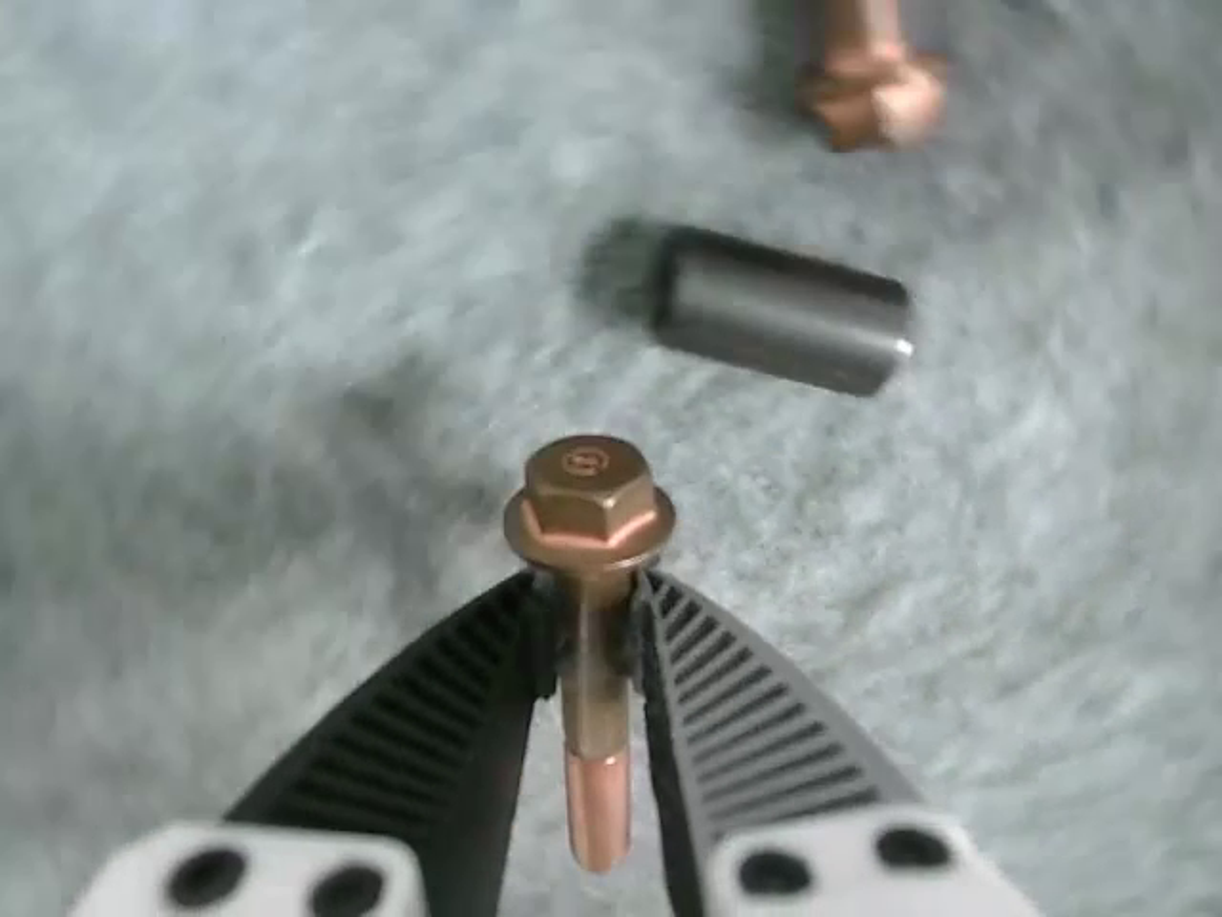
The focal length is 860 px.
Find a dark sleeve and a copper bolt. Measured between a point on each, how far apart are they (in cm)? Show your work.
Dark sleeve: at (783, 335), depth ≈ 12.0 cm
Copper bolt: at (592, 526), depth ≈ 10.6 cm
Gap across the image ≈ 3.7 cm
Depth gap = 12.0 - 10.6 = 1.4 cm
Distance = sqrt(gap across the image^2 + depth gap^2) = sqrt(3.7^2 + 1.4^2) = 4.0 cm
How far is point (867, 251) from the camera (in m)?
0.128
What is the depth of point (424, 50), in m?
0.112
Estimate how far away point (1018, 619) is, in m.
0.163
